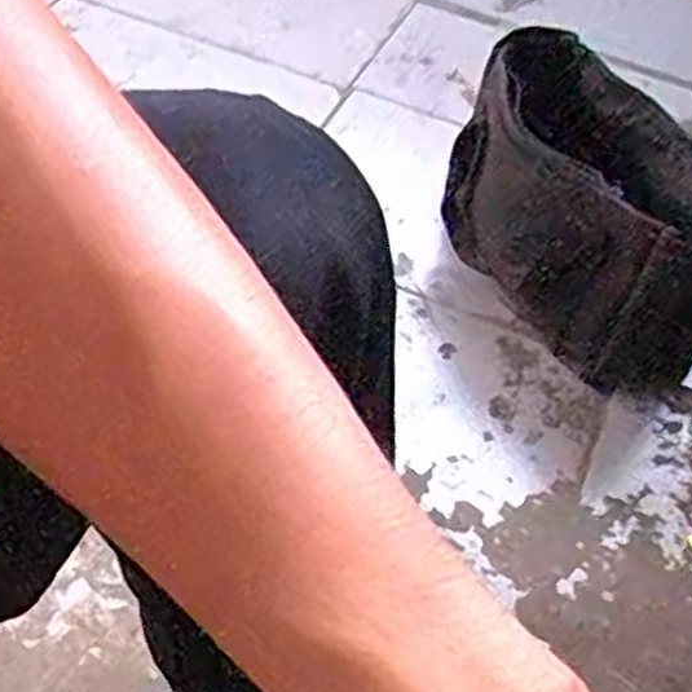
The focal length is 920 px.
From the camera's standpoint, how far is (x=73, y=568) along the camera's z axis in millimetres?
695

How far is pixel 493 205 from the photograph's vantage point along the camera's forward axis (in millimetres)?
913

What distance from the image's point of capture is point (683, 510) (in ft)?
2.570

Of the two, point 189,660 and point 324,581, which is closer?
point 324,581

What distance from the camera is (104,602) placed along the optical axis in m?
0.680

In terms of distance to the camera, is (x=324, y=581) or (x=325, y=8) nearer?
(x=324, y=581)

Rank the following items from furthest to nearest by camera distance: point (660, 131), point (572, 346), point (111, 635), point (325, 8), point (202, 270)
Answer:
point (325, 8) → point (572, 346) → point (660, 131) → point (111, 635) → point (202, 270)

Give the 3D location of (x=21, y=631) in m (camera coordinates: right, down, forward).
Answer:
(-0.238, 0.209, 0.661)

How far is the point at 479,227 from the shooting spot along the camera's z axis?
936 mm

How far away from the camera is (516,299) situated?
0.940 metres

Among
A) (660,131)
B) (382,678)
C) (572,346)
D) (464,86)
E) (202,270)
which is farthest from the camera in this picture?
(464,86)

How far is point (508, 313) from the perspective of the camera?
3.055ft

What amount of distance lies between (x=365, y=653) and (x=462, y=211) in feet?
2.673

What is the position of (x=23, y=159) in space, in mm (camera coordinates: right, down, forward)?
(-64, -37, 184)

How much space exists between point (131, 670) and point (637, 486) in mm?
446

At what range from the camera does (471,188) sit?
0.917 meters

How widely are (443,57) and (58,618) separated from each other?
2.702 feet

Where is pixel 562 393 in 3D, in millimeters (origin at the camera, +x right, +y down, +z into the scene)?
(200, 45, 855)

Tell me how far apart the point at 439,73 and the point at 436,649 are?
1088mm

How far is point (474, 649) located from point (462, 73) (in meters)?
1.064

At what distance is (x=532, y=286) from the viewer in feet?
3.051

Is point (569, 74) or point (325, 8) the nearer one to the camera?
point (569, 74)

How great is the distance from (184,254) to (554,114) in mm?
711
